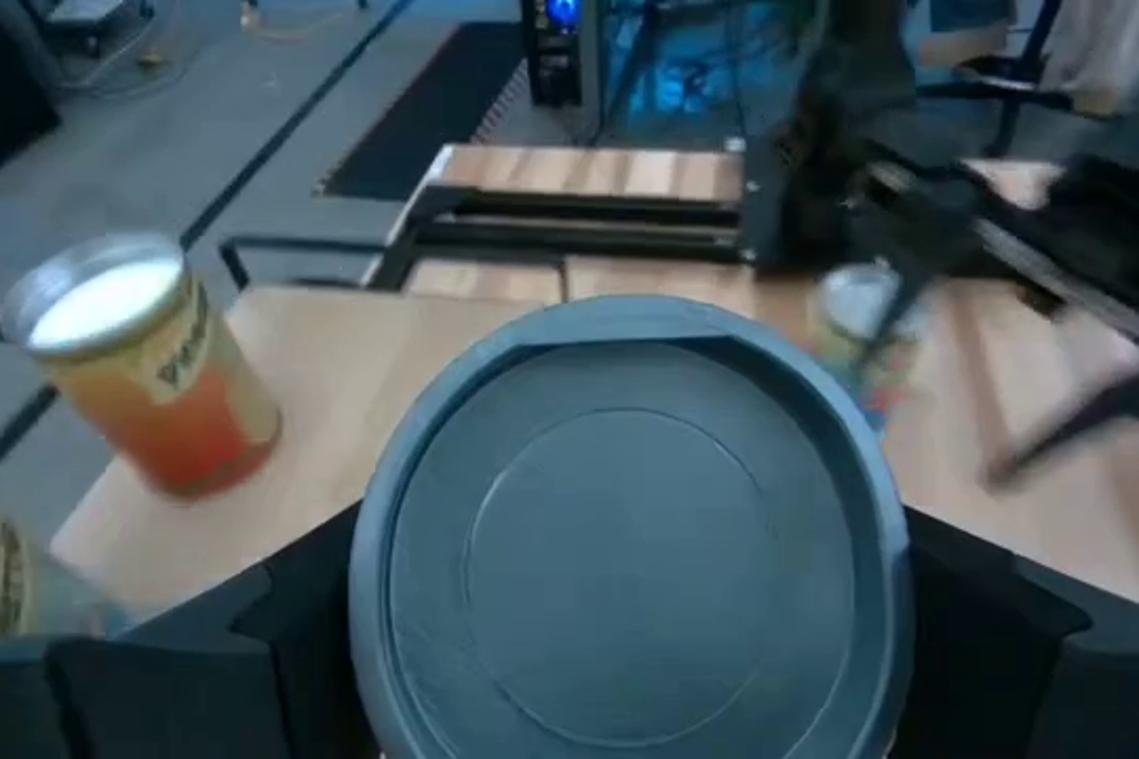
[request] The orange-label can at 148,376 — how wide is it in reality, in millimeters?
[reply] My estimate is 64mm.
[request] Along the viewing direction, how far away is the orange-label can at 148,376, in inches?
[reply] 10.1in, roughly.
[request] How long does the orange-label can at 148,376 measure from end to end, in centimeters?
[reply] Looks like 11.7cm.
